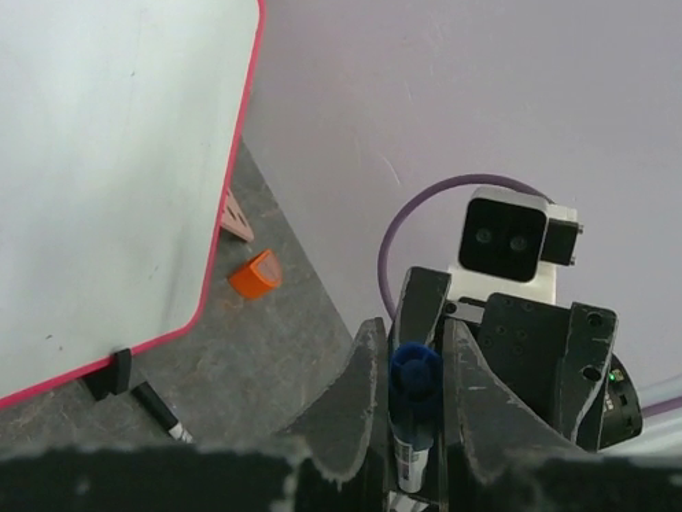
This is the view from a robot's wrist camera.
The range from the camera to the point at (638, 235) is 0.74 metres.
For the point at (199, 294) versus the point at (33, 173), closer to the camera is the point at (33, 173).
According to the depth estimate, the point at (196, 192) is 0.46 metres from the camera.
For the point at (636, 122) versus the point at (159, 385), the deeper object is the point at (636, 122).
